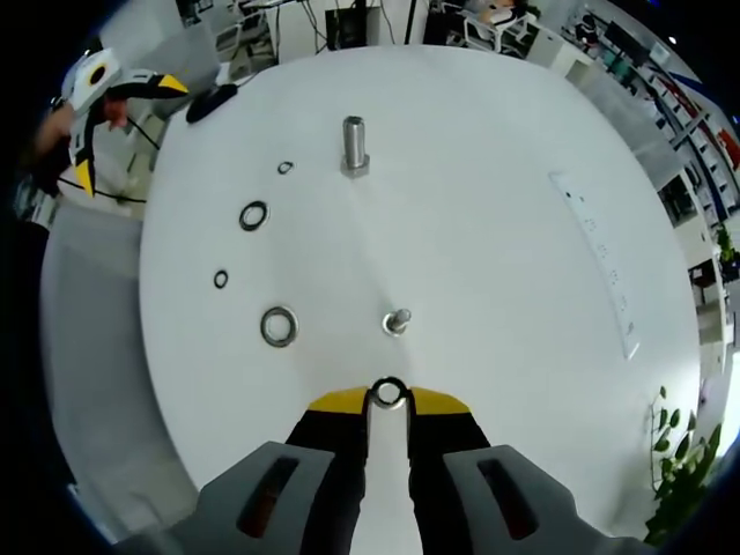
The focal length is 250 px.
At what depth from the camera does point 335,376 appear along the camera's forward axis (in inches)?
7.41

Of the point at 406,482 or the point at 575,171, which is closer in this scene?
the point at 406,482

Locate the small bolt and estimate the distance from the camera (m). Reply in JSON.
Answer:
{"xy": [399, 320], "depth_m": 0.197}

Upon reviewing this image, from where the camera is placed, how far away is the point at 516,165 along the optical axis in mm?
260

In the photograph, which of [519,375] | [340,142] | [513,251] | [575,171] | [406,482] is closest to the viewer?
[406,482]

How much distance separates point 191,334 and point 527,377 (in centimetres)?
33.2

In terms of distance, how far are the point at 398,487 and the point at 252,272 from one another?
9.41 inches

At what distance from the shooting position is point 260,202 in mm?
226

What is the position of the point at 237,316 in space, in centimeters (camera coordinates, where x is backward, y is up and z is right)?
(-19.6, -3.1, -12.9)

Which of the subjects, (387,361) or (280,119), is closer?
(387,361)

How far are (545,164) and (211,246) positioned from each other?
17.51 inches

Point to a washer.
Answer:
[390,394]

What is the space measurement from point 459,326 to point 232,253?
0.736ft

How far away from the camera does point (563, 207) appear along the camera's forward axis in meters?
0.25

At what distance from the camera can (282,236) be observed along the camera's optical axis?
0.714 feet

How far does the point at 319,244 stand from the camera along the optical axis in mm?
217

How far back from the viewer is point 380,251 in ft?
0.71

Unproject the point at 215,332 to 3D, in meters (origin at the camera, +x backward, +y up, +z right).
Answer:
(-0.190, -0.047, -0.153)

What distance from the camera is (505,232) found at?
0.23 m
